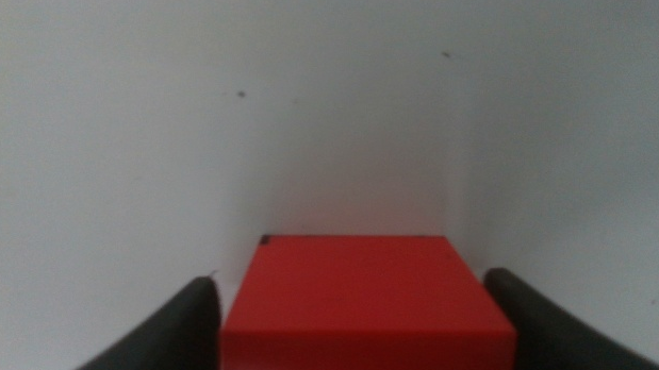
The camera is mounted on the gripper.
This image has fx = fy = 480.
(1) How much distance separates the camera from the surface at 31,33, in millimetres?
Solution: 129 mm
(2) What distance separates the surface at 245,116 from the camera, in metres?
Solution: 0.133 m
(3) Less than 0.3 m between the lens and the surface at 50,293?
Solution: Yes
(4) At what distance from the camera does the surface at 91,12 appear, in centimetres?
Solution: 12.8 cm
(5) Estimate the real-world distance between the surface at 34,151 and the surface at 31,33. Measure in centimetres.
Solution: 3.1 cm
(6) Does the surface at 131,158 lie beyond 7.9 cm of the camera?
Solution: Yes
